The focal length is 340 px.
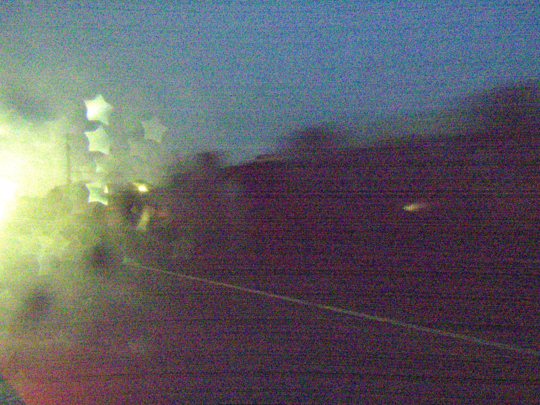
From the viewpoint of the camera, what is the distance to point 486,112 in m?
5.32

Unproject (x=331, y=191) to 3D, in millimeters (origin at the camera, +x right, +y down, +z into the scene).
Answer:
(1215, -219, 6768)

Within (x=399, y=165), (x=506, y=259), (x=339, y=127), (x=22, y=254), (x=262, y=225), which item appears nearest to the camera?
(x=506, y=259)

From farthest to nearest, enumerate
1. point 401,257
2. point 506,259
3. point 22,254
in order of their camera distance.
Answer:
1. point 22,254
2. point 401,257
3. point 506,259

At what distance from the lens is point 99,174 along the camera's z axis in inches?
1360

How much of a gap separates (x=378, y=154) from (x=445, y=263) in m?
2.12

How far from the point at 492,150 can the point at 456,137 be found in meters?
0.53

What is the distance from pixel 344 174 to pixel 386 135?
103 centimetres

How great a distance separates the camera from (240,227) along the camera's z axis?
837 cm

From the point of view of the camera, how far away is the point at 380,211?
6155mm

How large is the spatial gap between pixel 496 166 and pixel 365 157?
200cm

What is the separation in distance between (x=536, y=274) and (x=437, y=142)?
224 cm

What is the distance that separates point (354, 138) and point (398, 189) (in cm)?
128

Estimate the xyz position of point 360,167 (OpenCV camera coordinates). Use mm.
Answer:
(1698, -640, 6408)

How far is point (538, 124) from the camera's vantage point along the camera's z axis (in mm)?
4809

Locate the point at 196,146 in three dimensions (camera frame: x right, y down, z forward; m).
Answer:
(-2.15, -1.58, 9.73)

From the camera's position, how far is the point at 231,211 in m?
8.55

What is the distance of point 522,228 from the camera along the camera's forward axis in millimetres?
4897

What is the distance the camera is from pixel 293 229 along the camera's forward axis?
7356 mm

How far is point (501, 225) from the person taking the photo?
16.8 feet

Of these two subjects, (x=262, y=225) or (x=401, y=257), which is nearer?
(x=401, y=257)

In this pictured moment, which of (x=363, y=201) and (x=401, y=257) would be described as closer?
(x=401, y=257)

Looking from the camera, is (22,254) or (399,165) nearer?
(399,165)
